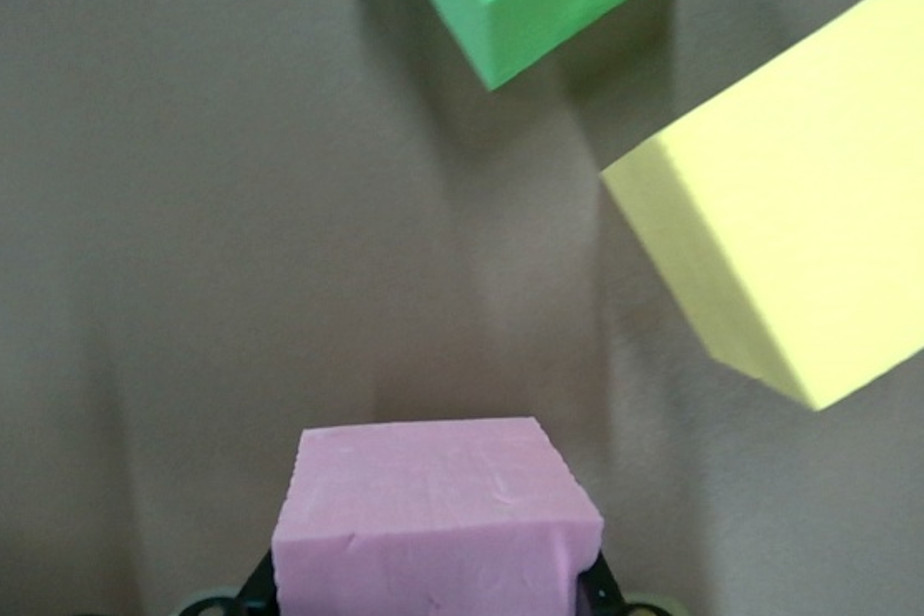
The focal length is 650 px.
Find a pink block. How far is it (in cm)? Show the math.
Pixel: (432, 543)
Endpoints: (277, 571), (580, 571)
Size in pixels = 580 - 277 = 303 px
True size ≈ 5.5 cm
Depth = focal length · true size / size in pixels = 650 · 5.5 / 303 = 11.8 cm
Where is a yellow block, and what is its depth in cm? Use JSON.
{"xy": [816, 213], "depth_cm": 11.4}
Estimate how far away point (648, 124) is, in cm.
17.2
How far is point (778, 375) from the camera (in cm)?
12.9
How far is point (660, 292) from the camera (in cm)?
17.8
